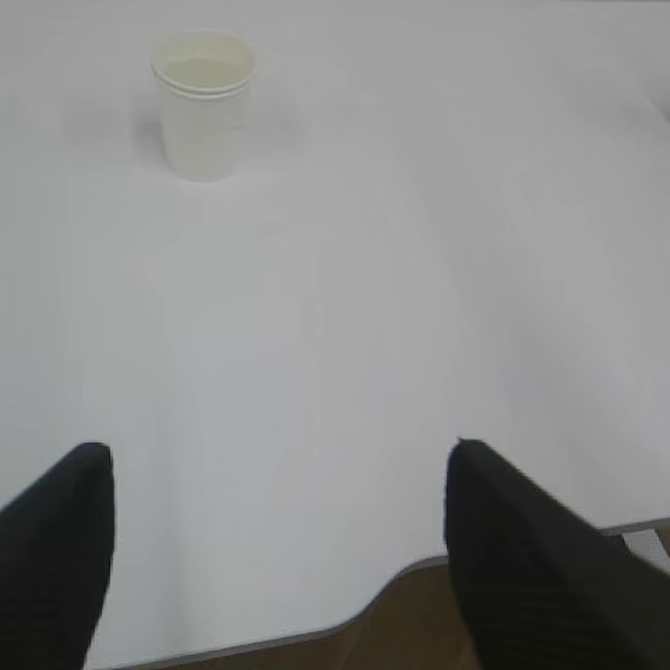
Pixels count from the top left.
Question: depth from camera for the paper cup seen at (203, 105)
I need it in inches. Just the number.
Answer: 18.7

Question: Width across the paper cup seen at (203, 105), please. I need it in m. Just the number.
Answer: 0.060

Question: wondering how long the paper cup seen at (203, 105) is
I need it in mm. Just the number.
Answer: 107

